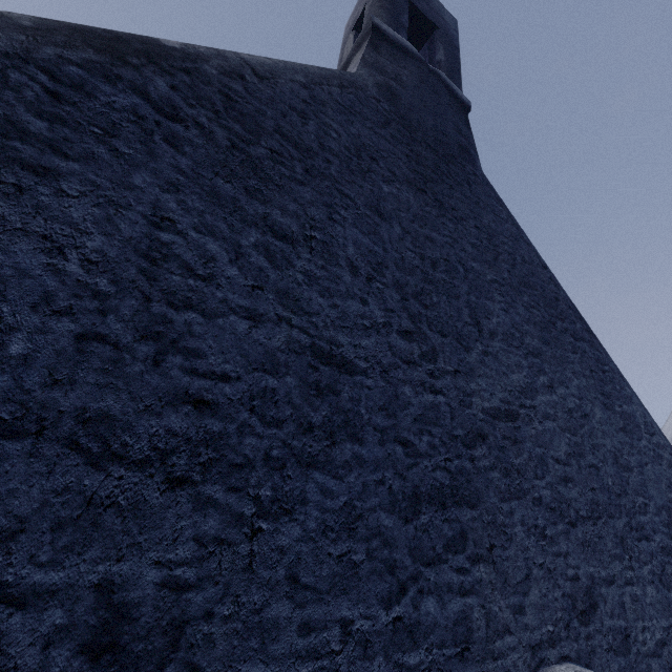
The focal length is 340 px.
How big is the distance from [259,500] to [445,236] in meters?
3.00

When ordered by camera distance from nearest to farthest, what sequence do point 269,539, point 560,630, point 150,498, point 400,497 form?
1. point 150,498
2. point 269,539
3. point 400,497
4. point 560,630

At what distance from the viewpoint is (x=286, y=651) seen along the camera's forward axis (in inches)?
63.9

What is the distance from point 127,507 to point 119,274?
1.09 metres

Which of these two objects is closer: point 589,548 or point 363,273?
point 363,273

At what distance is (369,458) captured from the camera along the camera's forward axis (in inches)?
87.3

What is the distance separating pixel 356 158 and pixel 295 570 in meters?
3.18

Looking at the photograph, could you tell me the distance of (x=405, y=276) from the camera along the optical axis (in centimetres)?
298

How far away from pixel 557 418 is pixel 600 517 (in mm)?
968

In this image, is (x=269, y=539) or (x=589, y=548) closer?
(x=269, y=539)

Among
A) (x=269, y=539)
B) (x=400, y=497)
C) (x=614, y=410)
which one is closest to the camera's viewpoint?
(x=269, y=539)

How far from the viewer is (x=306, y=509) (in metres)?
1.88

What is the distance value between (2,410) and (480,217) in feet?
14.3

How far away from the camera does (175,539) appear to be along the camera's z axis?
1502 millimetres

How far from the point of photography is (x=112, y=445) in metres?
1.47

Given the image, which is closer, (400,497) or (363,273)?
(400,497)

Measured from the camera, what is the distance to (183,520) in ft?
5.04

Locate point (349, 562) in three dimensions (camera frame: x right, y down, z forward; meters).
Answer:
(0.08, 1.30, 1.93)

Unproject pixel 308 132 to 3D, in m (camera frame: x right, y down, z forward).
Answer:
(-0.23, -1.69, 2.80)

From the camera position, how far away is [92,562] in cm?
133

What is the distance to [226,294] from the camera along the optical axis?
6.48ft

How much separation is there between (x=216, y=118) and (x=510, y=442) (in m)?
3.47

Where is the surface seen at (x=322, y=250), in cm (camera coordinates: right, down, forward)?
(-10, -64, 251)
